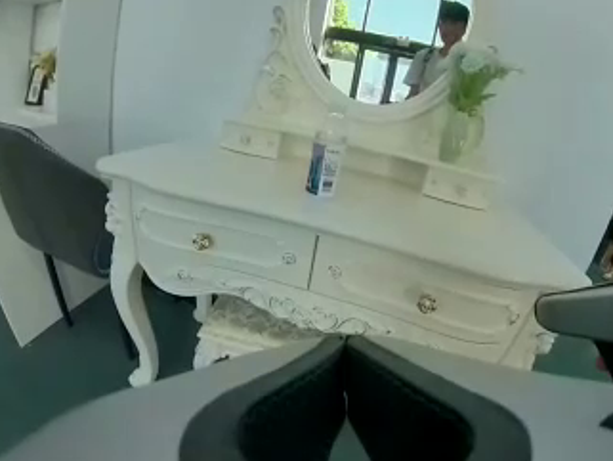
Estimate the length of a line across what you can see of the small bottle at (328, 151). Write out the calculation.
Physical size ≈ 15.0 cm
Endpoints: (320, 196), (335, 114)
Size in the image = √((335 − 320)² + (196 − 114)²) = 83 px
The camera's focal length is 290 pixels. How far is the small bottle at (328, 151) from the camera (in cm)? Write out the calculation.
Distance from the camera = focal length × physical size / size in the image = 290 × 15.0 / 83 = 52.4 cm
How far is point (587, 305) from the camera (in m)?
0.138
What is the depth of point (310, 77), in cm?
76.6
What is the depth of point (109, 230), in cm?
56.4
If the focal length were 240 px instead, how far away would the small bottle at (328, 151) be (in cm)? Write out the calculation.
Distance from the camera = focal length × physical size / size in the image = 240 × 15.0 / 83 = 43.4 cm
